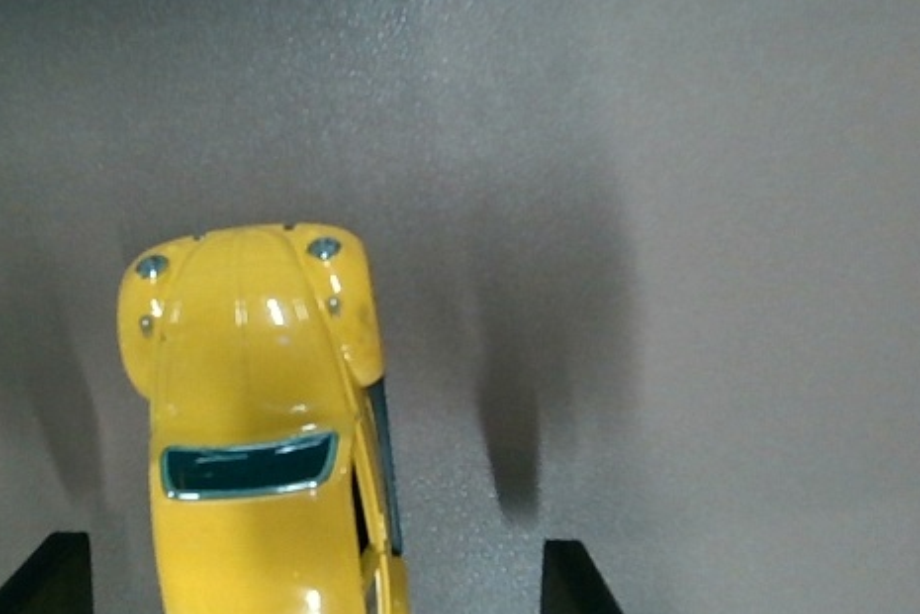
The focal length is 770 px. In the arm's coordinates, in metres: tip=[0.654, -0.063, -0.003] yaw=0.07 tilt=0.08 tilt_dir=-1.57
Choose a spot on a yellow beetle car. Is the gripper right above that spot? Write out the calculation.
Yellow beetle car: pixel (266, 482)
Spot straight below the gripper: (318, 581)
Offset right in the image ≈ -0.004 m
Offset up in the image ≈ 0.038 m
Image right, in the arm's axes = (cos(yaw), sin(yaw)) = (cos(0.07), sin(0.07)) = (0.998, 0.070)
Image up, in the arm's axes = (-sin(yaw), cos(yaw)) = (-0.070, 0.998)
Move = offset right × image right + offset up × image up = -0.004 × (0.998, 0.070) + 0.038 × (-0.070, 0.998) = (-0.007, 0.038) m
Goal = tip + move = (0.654, -0.063) + (-0.007, 0.038) = (0.647, -0.025) m
Length of the move = √((-0.007)² + 0.038²) = 0.039 m
Lined up (within 0.02 m)? 0.039 ≥ 0.02, so no
